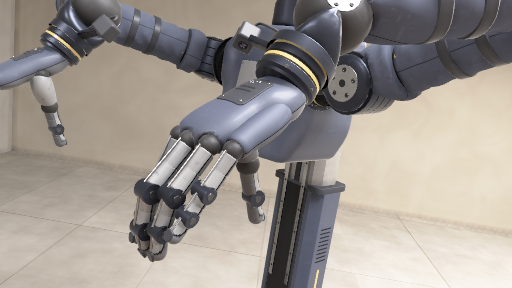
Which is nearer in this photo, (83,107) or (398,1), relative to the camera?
(398,1)

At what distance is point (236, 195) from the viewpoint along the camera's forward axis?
3.584 meters

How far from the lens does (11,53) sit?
12.104 ft

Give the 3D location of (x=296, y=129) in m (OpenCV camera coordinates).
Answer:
(0.078, -0.028, 0.757)

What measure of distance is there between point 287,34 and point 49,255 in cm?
228.1

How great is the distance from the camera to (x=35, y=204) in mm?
2772

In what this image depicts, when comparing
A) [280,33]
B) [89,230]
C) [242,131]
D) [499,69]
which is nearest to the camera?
[242,131]

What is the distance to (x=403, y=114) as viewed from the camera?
3.539 meters

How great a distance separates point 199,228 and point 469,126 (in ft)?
8.307

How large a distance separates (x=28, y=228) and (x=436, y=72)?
2.572m

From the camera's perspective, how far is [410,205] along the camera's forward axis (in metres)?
3.689

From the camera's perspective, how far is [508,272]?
2826mm

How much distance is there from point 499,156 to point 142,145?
10.806ft

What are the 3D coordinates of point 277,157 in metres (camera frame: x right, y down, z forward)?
(0.043, 0.027, 0.780)

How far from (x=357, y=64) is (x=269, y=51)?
1.108ft

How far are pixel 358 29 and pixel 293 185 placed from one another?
0.685 metres

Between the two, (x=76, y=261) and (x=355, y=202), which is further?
(x=355, y=202)

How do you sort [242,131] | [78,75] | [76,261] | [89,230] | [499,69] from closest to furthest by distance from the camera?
[242,131] < [76,261] < [89,230] < [499,69] < [78,75]

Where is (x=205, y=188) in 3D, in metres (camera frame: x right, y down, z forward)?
(-0.035, 0.031, 0.274)

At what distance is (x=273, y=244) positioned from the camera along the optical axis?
1.052 metres

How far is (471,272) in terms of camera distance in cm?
273.6

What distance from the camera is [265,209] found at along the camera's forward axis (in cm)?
334.4

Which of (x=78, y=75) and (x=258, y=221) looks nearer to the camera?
(x=258, y=221)
